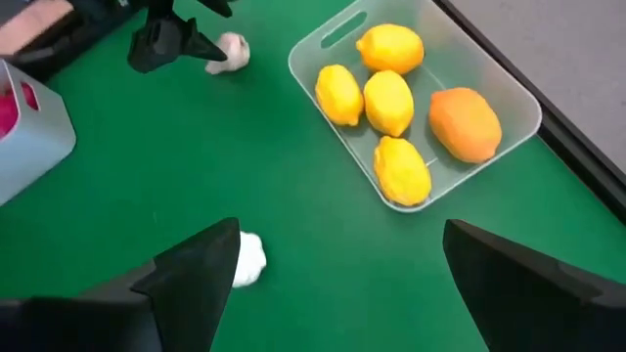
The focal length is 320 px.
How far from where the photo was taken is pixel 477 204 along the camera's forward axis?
0.998 feet

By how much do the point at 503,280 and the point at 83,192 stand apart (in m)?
0.514

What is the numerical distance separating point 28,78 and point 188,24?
0.309m

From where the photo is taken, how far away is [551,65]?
31.5 cm

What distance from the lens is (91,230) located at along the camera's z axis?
0.418 metres

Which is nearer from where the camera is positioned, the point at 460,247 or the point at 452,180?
the point at 460,247

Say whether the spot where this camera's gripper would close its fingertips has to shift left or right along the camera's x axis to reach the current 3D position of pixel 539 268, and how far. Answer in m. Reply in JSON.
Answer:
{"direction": "right", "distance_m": 0.041}

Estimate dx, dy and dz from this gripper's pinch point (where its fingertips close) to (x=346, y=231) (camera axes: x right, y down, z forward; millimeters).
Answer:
(23, 36, 221)

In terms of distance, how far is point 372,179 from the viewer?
13.01 inches

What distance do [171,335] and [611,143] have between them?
0.374 meters

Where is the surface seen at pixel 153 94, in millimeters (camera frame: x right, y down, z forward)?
(-229, -120, 449)

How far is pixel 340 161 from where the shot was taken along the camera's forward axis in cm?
35.1

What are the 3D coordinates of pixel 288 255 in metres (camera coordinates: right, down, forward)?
(-0.028, 0.082, 0.340)

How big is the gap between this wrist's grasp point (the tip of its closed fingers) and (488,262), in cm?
4.4

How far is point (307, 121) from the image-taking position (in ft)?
1.226

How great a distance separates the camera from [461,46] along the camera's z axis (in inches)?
10.88

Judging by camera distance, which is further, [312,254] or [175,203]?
[175,203]

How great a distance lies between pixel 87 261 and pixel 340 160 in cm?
35.0

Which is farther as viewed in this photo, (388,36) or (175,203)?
(175,203)

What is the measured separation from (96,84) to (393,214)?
48.2 cm

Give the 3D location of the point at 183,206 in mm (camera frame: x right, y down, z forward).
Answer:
(-161, 34, 389)

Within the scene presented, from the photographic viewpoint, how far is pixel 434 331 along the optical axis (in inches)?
11.31

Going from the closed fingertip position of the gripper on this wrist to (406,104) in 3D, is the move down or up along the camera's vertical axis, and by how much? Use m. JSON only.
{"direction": "up", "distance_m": 0.089}

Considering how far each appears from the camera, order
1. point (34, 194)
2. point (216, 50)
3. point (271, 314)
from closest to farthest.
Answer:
point (271, 314)
point (216, 50)
point (34, 194)

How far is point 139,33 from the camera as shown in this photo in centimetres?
28.3

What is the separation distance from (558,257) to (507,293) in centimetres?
26.4

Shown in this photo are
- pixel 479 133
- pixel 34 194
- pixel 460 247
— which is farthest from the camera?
pixel 34 194
